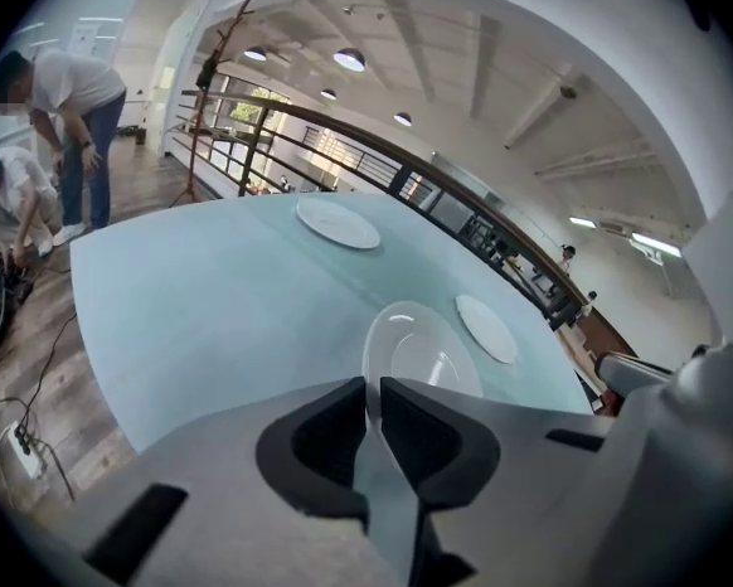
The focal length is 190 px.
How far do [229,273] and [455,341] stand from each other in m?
0.212

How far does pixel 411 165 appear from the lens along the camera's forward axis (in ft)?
2.787

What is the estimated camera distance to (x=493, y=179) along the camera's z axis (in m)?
4.396

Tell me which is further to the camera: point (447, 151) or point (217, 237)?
point (447, 151)

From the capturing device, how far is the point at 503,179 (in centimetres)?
428.1

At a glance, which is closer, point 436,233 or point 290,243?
point 290,243

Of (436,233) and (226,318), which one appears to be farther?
(436,233)

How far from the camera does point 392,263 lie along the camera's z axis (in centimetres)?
31.4

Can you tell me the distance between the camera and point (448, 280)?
395 mm

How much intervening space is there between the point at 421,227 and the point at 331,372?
0.634m

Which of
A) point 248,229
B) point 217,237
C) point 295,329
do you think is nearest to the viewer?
point 295,329

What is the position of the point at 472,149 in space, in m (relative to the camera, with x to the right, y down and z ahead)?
(3.030, -4.095, 4.166)

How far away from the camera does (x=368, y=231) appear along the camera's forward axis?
346 mm

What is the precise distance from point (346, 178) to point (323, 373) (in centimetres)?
691.1

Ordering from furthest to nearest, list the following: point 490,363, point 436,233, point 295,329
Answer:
point 436,233, point 490,363, point 295,329

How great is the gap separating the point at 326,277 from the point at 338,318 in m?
0.056

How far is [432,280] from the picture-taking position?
1.147 ft

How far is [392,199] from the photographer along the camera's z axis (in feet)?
2.647

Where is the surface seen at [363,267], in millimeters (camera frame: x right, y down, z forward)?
(-4, -36, 263)

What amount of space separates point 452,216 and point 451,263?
656.3cm

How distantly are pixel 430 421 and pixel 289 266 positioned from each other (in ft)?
0.606

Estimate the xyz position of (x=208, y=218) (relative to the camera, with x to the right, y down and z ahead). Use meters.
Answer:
(-0.189, -0.087, 0.181)

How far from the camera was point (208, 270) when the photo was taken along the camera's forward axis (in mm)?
140
